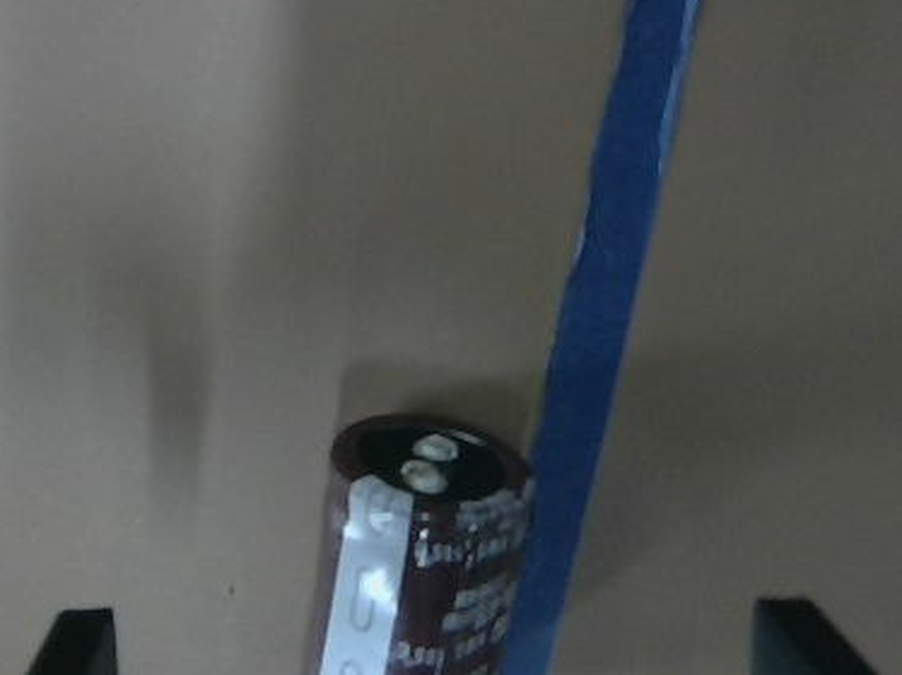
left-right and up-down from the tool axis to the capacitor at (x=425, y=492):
Left by 0 mm / up by 22 mm.
